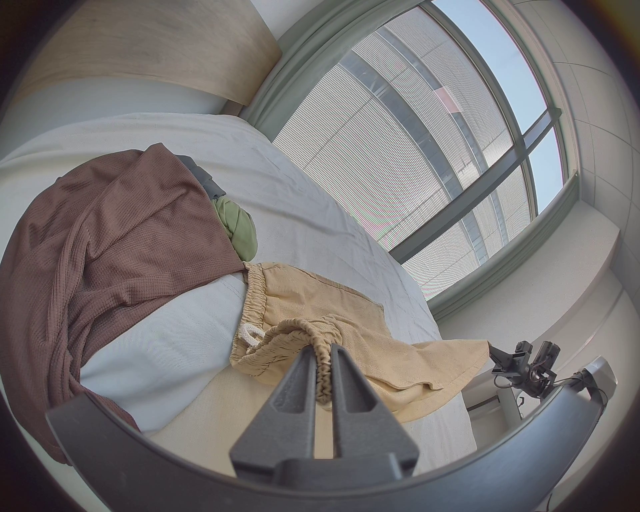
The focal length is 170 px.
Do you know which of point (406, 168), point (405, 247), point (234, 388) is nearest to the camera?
point (234, 388)

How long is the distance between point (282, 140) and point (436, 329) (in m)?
1.684

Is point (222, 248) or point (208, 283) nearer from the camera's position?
point (208, 283)

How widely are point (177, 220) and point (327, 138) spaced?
1120 mm

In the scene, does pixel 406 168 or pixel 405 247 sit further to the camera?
pixel 405 247

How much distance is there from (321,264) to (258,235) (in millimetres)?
182

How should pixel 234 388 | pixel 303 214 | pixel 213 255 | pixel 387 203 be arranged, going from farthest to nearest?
1. pixel 387 203
2. pixel 303 214
3. pixel 213 255
4. pixel 234 388

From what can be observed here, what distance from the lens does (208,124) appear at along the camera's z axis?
472 millimetres

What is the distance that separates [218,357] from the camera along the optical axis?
0.152m

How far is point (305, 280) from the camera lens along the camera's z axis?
1.129 ft

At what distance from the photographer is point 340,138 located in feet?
3.278

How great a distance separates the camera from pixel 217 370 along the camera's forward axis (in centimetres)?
14.9

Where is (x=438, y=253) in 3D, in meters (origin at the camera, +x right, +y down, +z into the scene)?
(1.075, -0.028, 1.389)

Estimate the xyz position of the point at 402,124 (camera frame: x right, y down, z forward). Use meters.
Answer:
(0.556, -0.887, 0.924)

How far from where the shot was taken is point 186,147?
319mm

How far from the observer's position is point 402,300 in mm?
811

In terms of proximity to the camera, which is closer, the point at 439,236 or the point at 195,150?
the point at 195,150

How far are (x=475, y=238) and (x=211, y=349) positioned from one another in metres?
1.966

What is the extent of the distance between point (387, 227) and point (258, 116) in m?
1.220

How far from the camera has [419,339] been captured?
65.1 centimetres

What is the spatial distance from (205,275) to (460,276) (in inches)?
82.89

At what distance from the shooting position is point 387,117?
2.972 feet

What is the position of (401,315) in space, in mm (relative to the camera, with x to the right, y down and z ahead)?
(338, 248, 659)
